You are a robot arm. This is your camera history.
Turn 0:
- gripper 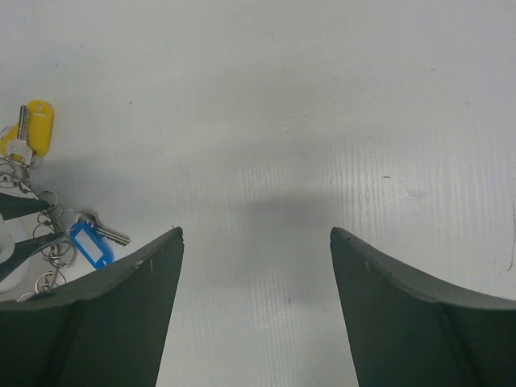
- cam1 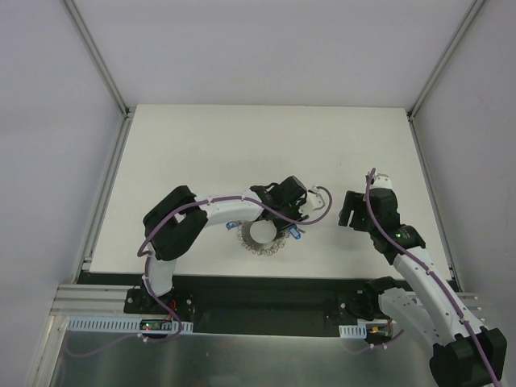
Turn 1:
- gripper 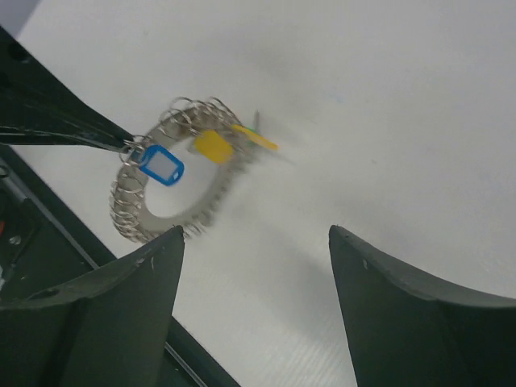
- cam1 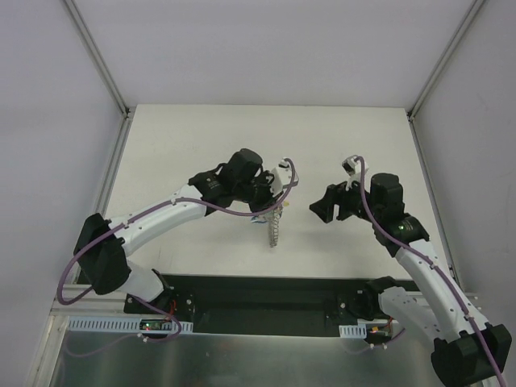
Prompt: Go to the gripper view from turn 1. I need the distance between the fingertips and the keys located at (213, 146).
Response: 13.7 centimeters.

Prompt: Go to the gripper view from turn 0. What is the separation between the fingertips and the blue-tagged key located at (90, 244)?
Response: About 18.6 centimeters from the blue-tagged key located at (90, 244).

